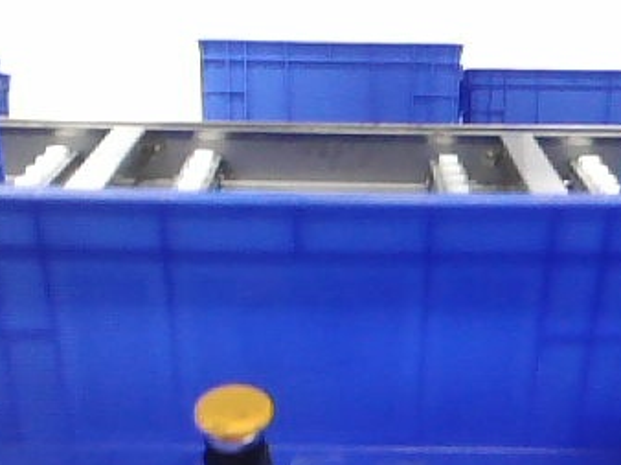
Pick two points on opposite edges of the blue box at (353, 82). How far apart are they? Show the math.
True size ≈ 42.2 cm
Endpoints: (202, 80), (457, 84)
Size in pixels = √((457 − 202)² + (84 − 80)²) = 255 px
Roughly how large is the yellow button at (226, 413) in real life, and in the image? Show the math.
True size ≈ 3.7 cm
Endpoints: (195, 413), (272, 413)
Size in pixels = 272 − 195 = 77 px
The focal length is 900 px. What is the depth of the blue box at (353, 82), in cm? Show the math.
Depth = focal length × true size / size in pixels = 900 × 42.2 / 255 = 148.9 cm
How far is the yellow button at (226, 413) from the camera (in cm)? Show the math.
Depth = focal length × true size / size in pixels = 900 × 3.7 / 77 = 43.2 cm
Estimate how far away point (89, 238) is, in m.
0.470
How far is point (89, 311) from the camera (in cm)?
49.0
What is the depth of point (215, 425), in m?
0.431
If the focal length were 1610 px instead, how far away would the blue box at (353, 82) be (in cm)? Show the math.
Depth = focal length × true size / size in pixels = 1610 × 42.2 / 255 = 266.4 cm
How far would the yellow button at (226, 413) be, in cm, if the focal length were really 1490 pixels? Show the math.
Depth = focal length × true size / size in pixels = 1490 × 3.7 / 77 = 71.6 cm
